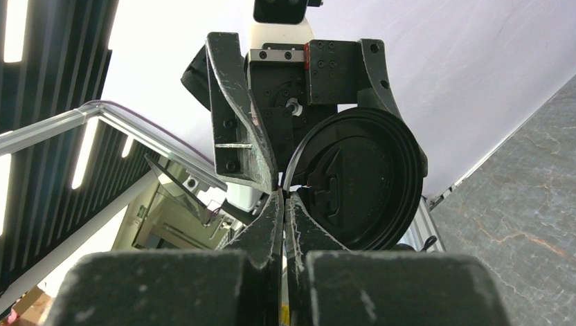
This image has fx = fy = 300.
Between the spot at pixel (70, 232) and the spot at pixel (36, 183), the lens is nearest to the spot at pixel (36, 183).
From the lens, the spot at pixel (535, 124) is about 60 cm away.
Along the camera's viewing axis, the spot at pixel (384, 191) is 18 cm out.
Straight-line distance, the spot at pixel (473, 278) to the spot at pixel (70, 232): 442 cm.
